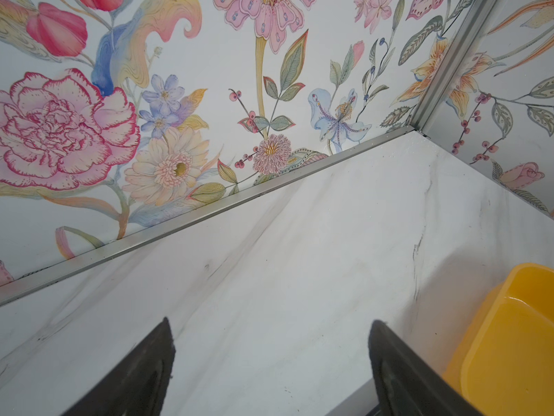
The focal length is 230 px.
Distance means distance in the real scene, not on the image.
The distance from pixel x=48, y=33 to pixel x=93, y=223 is 9 in.
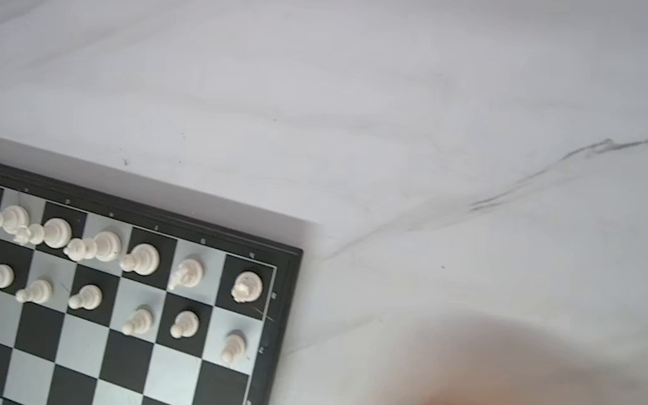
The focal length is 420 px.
The distance from pixel x=357, y=60 to pixel x=298, y=260 is 5 in.
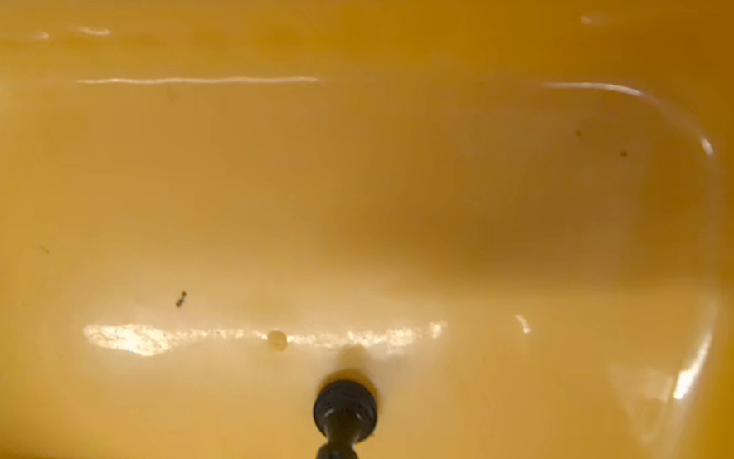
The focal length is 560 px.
The distance from pixel x=172, y=65 to pixel x=573, y=354 is 5 in.
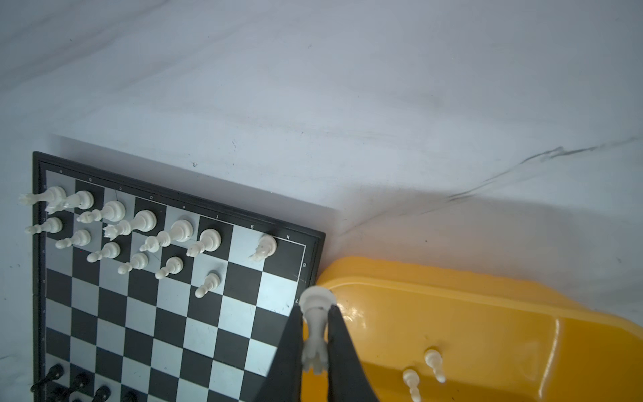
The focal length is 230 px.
The distance from pixel x=212, y=341 to pixel x=511, y=40 is 15 in.
